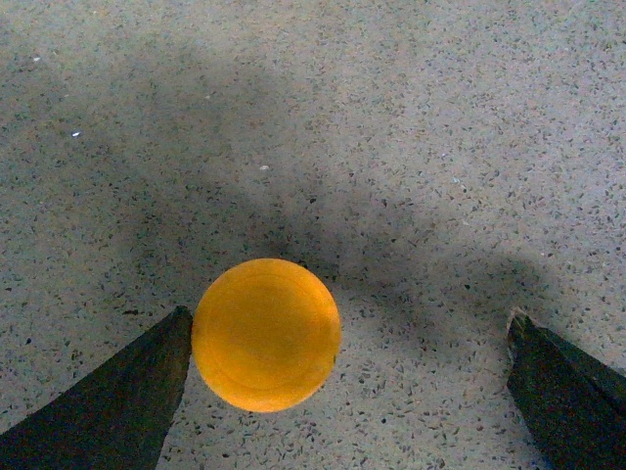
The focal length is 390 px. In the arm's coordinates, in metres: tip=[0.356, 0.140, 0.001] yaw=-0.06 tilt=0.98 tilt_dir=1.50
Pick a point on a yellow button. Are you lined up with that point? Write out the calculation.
Yellow button: at (266, 334)
Going straight down, the gripper lands at: (346, 322)
Error right in the picture ≈ -0.020 m
Error up in the picture ≈ -0.004 m
Picture right, in the arm's axes = (cos(yaw), sin(yaw)) = (cos(-0.06), sin(-0.06)) = (0.998, -0.060)
Picture up, in the arm's axes = (-sin(yaw), cos(yaw)) = (0.060, 0.998)
Move = error right · picture right + error up · picture up = -0.020 · (0.998, -0.060) + (-0.004) · (0.060, 0.998) = (-0.020, -0.003) m
Target = tip + move = (0.356, 0.140) + (-0.020, -0.003) = (0.336, 0.137) m
Distance to move = √((-0.020)² + (-0.003)²) = 0.02022 m
Lined up (within 0.02 m)? 0.02022 ≥ 0.02, so no
